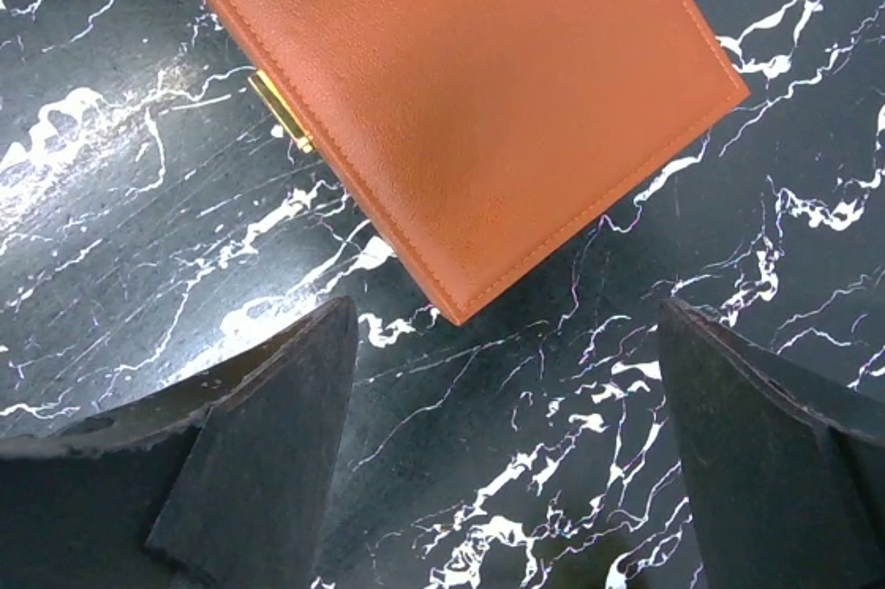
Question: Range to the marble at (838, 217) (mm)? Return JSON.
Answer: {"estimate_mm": 398}

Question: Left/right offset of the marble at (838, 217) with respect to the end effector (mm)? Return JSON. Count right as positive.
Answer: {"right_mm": 214}

